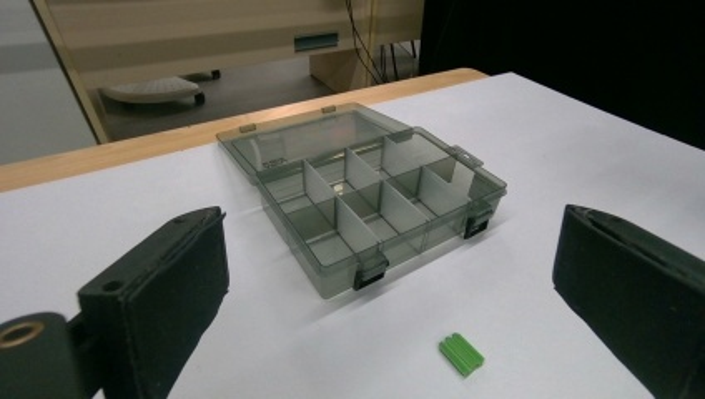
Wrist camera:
Let me know the depth of the green block near (461,353).
A: 24.3 centimetres
B: 11.7 centimetres
C: 50.3 centimetres
D: 5.6 centimetres
A
How wide should I open the fingers to get around the green block near (461,353)?
1.9 centimetres
How much distance separates the camera from the compartment box near (374,203)?
A: 144.4 centimetres
B: 33.8 centimetres
C: 16.3 centimetres
D: 69.8 centimetres
B
